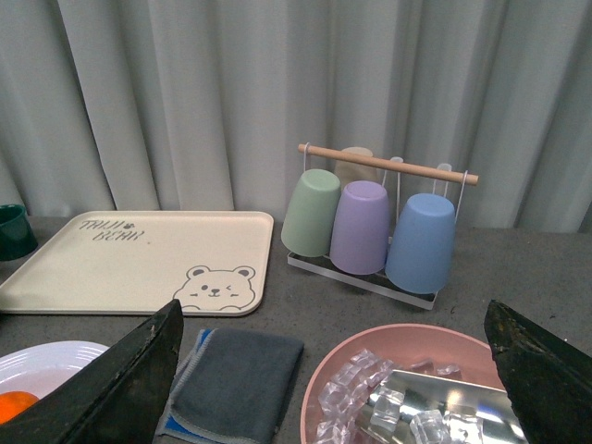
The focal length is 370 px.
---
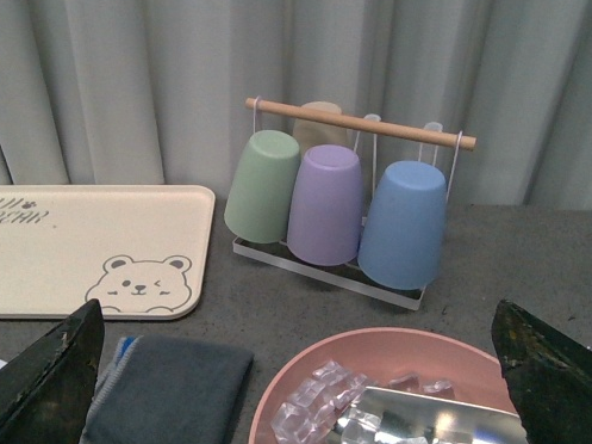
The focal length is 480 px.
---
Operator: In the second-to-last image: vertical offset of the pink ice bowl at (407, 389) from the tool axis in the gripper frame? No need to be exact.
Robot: About 207 mm down.
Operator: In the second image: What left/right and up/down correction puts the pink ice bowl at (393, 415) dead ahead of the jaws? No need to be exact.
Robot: Slide 87 mm to the right and 207 mm down.
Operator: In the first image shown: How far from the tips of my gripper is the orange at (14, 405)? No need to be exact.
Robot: Around 383 mm to the orange at (14, 405).
